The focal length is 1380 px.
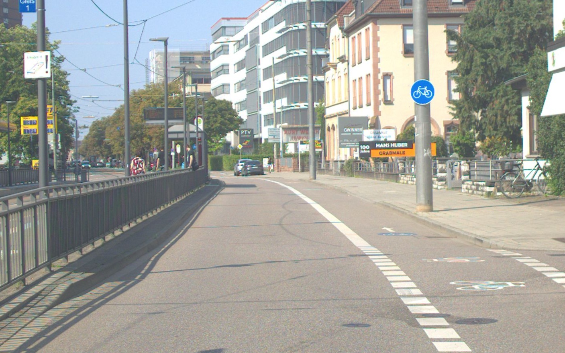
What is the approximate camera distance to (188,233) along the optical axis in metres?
26.4

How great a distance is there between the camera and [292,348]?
10.7 meters

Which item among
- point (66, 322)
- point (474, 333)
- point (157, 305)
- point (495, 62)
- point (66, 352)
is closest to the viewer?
point (66, 352)

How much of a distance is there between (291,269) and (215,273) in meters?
0.97

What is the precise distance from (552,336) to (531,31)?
47353mm

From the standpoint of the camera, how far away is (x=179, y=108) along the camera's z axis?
52863mm

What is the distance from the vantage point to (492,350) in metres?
10.6

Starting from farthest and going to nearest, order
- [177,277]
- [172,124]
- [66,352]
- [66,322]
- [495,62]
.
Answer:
1. [495,62]
2. [172,124]
3. [177,277]
4. [66,322]
5. [66,352]

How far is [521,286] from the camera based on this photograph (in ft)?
47.9

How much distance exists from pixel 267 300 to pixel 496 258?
570 cm

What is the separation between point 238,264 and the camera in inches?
726

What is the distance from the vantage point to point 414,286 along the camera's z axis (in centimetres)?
1500

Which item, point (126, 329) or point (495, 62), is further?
point (495, 62)

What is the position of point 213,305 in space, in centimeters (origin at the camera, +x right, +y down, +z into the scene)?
(-67, 126, 1345)

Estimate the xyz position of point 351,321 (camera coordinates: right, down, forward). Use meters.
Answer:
(0.61, 1.27, 12.16)

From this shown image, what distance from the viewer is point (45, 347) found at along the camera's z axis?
10.8 metres

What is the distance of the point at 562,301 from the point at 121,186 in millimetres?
10249

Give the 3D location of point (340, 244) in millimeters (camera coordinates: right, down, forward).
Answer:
(964, 1137, 23004)

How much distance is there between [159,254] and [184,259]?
1190 mm

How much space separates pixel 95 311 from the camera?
517 inches

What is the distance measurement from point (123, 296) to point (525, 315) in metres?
4.38

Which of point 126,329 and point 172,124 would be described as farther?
point 172,124

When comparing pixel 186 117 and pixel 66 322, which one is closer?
pixel 66 322
